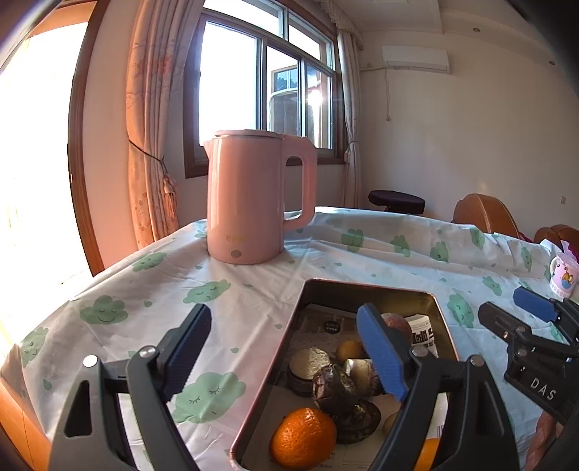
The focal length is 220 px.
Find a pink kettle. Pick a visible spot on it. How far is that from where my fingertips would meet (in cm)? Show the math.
Where the fingertips would meet: at (282, 305), depth ≈ 13.1 cm
Pink kettle: at (250, 196), depth ≈ 33.2 cm
Forward = object depth - fingertip depth = 33.2 - 13.1 = 20.1 cm
Right of the fingertips ≈ -5.0 cm
Down from the fingertips ≈ -11.4 cm
Distance = sqrt(forward^2 + right^2 + down^2) = sqrt(20.1^2 + (-5.0)^2 + (-11.4)^2) = 23.6 cm
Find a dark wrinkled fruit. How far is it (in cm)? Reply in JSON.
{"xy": [333, 386], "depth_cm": 11.3}
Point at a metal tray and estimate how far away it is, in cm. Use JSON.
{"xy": [366, 287], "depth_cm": 22.4}
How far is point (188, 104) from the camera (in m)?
0.825
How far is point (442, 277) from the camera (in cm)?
30.7
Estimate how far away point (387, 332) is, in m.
0.081
